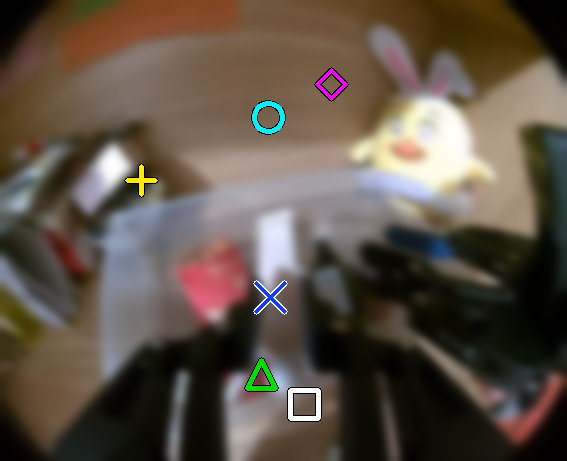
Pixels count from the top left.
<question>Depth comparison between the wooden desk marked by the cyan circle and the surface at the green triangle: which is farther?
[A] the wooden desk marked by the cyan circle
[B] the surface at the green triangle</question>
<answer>[A]</answer>
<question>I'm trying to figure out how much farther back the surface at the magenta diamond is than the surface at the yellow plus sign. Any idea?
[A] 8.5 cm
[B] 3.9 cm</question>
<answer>[B]</answer>
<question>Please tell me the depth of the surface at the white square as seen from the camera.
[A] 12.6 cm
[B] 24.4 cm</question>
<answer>[A]</answer>
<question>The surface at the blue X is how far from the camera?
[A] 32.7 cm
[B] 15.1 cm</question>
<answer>[B]</answer>
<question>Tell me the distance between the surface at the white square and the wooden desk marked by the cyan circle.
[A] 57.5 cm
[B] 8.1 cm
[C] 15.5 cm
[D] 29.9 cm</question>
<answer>[D]</answer>
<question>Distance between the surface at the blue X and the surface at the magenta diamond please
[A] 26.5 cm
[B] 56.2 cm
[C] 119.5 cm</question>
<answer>[A]</answer>
